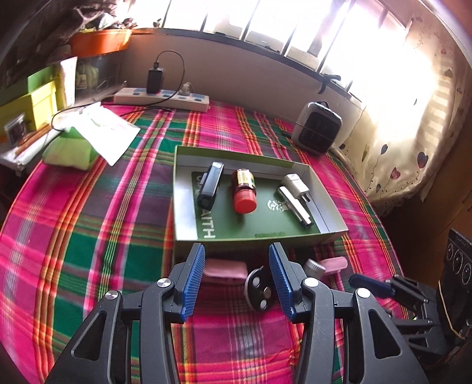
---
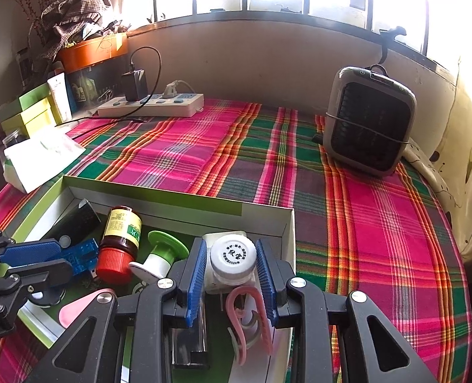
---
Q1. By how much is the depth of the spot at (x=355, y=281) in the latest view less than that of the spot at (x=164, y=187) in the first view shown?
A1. 3.6in

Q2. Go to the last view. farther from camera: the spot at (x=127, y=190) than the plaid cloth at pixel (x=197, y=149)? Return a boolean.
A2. false

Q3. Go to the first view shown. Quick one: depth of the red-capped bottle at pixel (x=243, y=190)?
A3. 8.8in

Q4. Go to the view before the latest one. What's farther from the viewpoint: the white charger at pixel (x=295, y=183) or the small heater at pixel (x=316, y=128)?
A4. the small heater

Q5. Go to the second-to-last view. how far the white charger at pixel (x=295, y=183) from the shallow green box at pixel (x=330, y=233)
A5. 4.1in

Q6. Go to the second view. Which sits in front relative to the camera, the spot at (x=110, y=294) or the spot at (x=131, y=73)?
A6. the spot at (x=110, y=294)

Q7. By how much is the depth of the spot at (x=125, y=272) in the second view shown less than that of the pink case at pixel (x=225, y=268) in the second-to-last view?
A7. 1.7in

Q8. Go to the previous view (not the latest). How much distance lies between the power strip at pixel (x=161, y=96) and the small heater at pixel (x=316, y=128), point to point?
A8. 15.9in

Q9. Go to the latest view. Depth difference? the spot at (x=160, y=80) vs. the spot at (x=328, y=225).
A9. 12.9in

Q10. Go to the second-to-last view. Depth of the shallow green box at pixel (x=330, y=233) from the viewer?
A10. 8.6in

